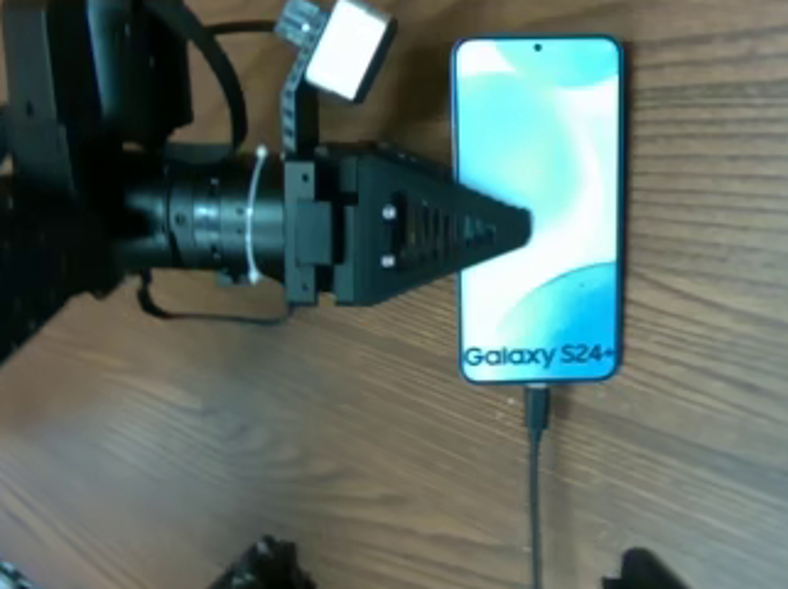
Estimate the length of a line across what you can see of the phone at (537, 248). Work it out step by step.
True span ≈ 15.9 cm
Opposite edges: (537, 38), (537, 381)
Span in the image = 381 - 38 = 343 px
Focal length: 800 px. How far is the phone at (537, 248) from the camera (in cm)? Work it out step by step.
Distance from the camera = focal length * true span / span in the image = 800 * 15.9 / 343 = 37.1 cm
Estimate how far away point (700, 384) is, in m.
0.360
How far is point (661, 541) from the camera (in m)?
0.380
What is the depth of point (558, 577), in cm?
41.5
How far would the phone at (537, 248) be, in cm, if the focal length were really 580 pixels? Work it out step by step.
Distance from the camera = focal length * true span / span in the image = 580 * 15.9 / 343 = 26.9 cm
